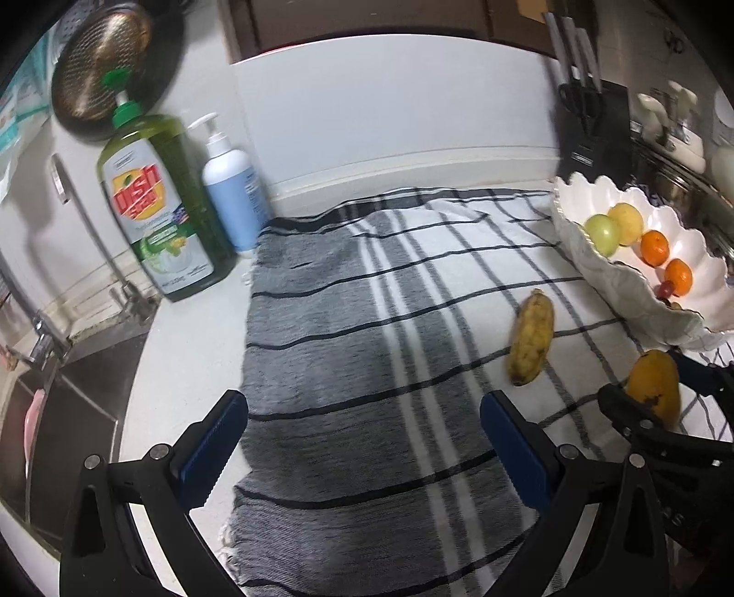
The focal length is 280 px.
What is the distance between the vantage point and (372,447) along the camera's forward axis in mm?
160

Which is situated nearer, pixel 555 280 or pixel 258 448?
pixel 258 448

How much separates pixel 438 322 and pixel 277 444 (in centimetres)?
15.1

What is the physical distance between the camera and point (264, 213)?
31.6 cm

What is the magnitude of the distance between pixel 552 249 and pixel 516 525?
0.281 m

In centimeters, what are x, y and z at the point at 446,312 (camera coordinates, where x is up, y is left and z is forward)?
(0.0, -6.8, 22.7)

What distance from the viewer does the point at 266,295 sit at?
0.848ft

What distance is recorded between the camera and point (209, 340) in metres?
0.249

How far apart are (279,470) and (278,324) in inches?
4.93

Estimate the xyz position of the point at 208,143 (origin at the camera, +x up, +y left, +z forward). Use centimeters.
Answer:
(18.6, 17.0, 23.5)

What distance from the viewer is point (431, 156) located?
367mm

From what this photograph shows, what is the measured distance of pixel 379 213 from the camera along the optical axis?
0.345 m

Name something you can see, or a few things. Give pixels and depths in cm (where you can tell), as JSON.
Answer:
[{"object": "sink", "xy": [60, 400]}, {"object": "green dish soap bottle", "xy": [161, 207], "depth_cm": 22.1}, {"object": "blue pump bottle", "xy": [232, 202], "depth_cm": 27.7}]

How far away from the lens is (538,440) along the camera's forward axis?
6.8cm

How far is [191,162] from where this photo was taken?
23.2 centimetres

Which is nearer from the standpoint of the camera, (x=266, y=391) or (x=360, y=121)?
(x=266, y=391)

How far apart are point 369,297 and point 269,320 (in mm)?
92

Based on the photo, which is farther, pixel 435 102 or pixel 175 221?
pixel 435 102
